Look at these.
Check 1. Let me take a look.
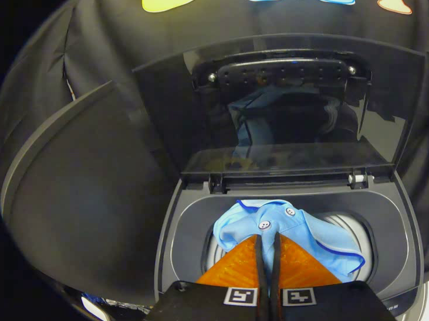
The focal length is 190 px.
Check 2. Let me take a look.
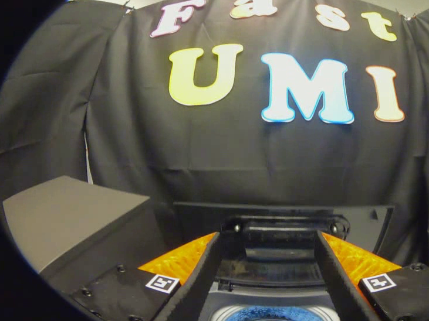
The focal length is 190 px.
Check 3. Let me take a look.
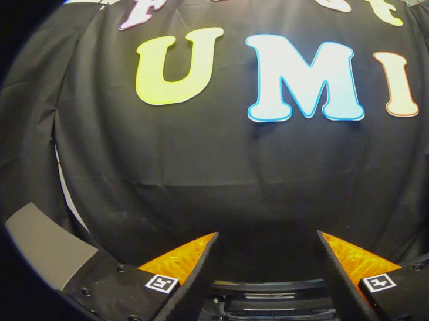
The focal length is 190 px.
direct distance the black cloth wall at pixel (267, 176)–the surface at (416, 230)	31.6 inches.
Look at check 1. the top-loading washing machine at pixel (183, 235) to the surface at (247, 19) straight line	25.6 inches.
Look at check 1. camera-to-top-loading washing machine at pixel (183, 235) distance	11.8 inches.
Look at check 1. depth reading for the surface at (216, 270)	3.5 inches.
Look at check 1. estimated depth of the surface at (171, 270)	9.5 inches.
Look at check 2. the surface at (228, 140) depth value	27.3 inches.
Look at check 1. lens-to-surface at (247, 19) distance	16.6 inches.
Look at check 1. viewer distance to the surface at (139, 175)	12.3 inches.
